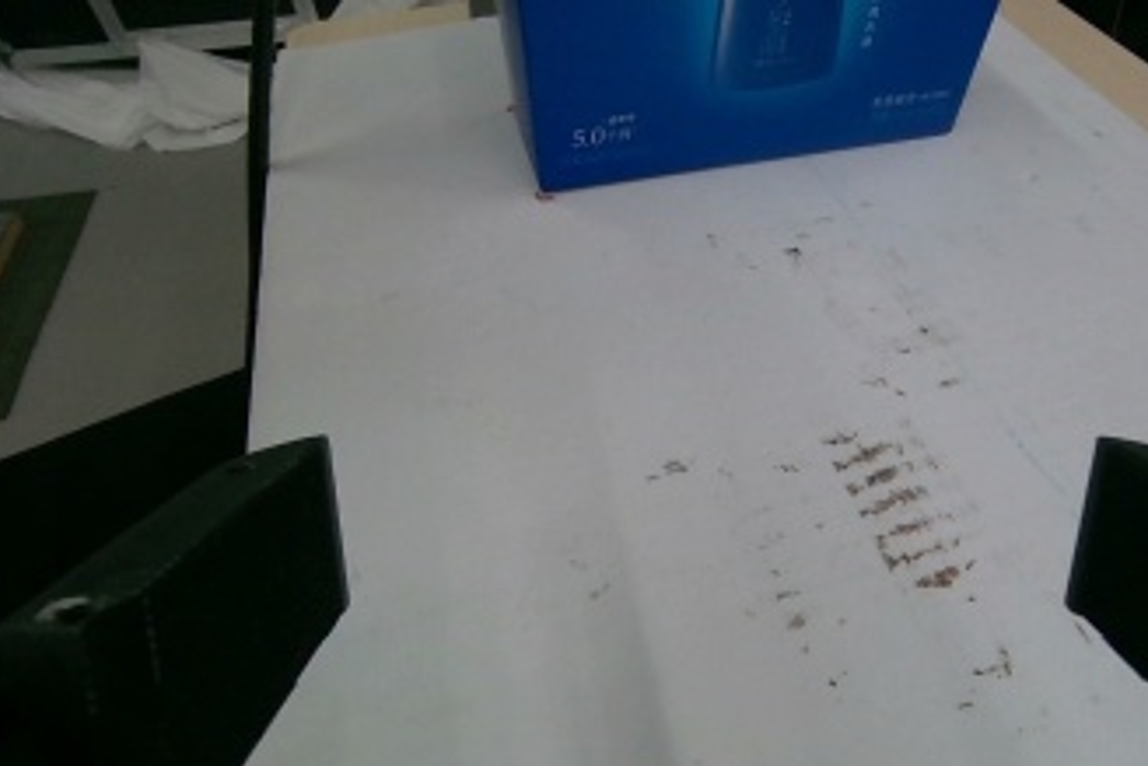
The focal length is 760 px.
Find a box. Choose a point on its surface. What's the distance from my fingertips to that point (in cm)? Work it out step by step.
Where the fingertips would meet: pixel (696, 463), depth ≈ 11.2 cm
Box: pixel (666, 85), depth ≈ 37.8 cm
Ahead = object depth − fingertip depth = 37.8 − 11.2 = 26.6 cm
Right of the fingertips ≈ 0.7 cm
Down from the fingertips ≈ -17.3 cm
Straight-line distance = √(ahead² + right² + down²) = √(26.6² + 0.7² + (-17.3)²) = 31.7 cm
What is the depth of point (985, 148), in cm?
43.6
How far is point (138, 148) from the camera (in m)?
1.629
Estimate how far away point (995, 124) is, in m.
0.452
